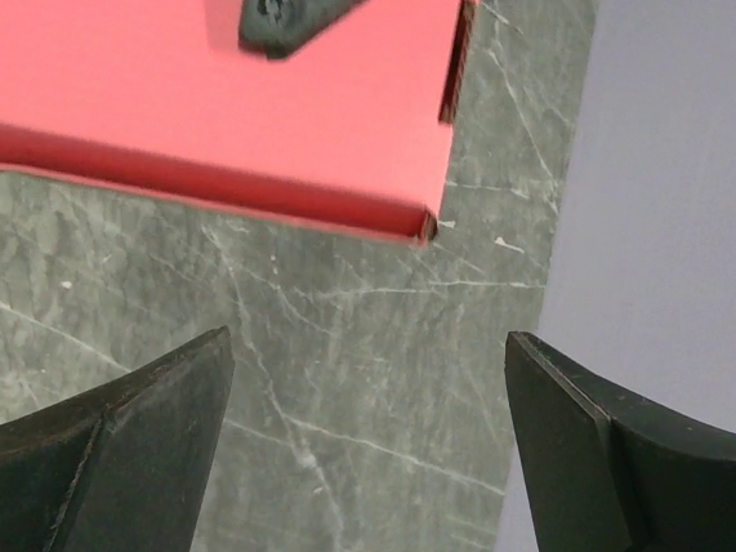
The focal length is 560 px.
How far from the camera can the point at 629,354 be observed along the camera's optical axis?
1.830ft

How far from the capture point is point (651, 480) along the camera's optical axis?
0.217 ft

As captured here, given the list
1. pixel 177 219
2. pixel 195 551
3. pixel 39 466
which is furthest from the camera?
pixel 195 551

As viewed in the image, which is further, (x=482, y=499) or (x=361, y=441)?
(x=482, y=499)

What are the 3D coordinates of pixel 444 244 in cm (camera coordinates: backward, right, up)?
(-54.8, 7.5, 3.1)

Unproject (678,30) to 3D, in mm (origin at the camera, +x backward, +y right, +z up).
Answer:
(-583, 333, 264)

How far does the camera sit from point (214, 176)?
0.442ft

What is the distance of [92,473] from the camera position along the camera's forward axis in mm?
82

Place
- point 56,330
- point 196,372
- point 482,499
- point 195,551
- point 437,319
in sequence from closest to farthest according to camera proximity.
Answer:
point 196,372
point 56,330
point 195,551
point 437,319
point 482,499

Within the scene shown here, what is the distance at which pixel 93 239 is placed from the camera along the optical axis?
0.37 m

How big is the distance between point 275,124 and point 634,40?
2.073 feet

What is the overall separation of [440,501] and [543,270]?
28.0 cm

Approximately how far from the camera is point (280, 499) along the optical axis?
469 mm

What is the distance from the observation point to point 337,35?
136 millimetres

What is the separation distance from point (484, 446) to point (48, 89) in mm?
566

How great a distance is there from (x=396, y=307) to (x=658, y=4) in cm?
45.4

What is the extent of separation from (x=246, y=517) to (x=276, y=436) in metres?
0.07

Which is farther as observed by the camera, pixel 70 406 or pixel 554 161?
pixel 554 161

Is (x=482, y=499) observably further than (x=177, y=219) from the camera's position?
Yes

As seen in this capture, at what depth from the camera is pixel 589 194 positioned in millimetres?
629

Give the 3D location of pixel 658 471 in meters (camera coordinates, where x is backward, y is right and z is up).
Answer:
(-0.064, 0.034, -0.023)

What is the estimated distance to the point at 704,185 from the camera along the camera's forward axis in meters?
0.53

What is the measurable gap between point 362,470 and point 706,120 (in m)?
0.48
